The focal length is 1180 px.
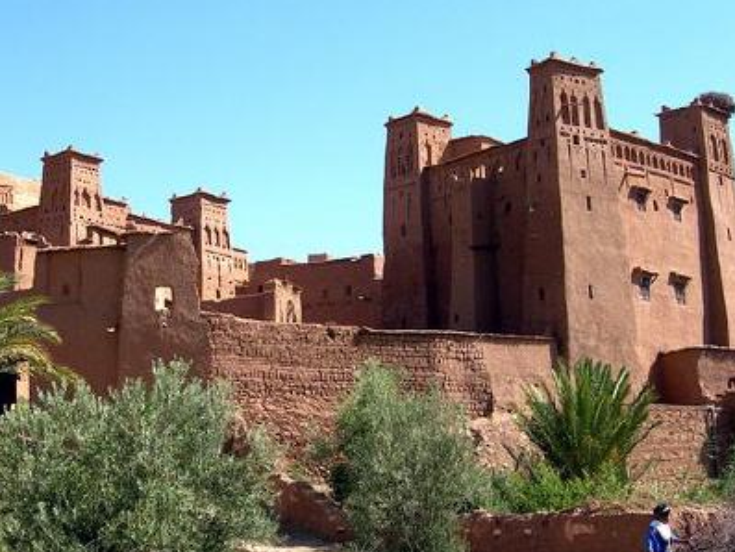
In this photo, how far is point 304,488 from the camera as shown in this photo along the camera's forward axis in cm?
1973

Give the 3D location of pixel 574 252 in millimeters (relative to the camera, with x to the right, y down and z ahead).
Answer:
(4889, -551, 28320)

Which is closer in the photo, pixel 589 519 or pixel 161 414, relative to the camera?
pixel 161 414

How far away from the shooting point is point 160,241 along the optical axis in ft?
73.3

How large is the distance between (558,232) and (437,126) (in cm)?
596

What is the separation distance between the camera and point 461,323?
29366mm

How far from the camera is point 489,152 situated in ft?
100

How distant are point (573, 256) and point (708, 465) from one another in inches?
221

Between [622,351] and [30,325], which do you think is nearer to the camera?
[30,325]

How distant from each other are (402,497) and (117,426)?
11.8 ft

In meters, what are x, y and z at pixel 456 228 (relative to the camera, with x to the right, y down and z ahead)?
(2.25, -1.20, 30.27)

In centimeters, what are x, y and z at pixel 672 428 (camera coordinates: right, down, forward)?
(658, 330, 2608)

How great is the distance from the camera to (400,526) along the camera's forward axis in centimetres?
1435

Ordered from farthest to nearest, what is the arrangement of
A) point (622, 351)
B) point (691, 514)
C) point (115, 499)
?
point (622, 351)
point (691, 514)
point (115, 499)

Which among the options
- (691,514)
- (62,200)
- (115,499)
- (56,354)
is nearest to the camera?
(115,499)

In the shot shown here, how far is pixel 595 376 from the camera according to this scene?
70.4ft

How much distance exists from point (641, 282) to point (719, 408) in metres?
4.48

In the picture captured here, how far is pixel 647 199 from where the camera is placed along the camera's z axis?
31.2 m

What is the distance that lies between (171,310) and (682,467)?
38.0ft

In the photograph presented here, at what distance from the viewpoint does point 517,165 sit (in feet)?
97.5

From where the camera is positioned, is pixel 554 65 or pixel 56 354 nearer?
pixel 56 354

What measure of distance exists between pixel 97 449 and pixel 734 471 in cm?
1462

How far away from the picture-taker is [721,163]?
3381 centimetres
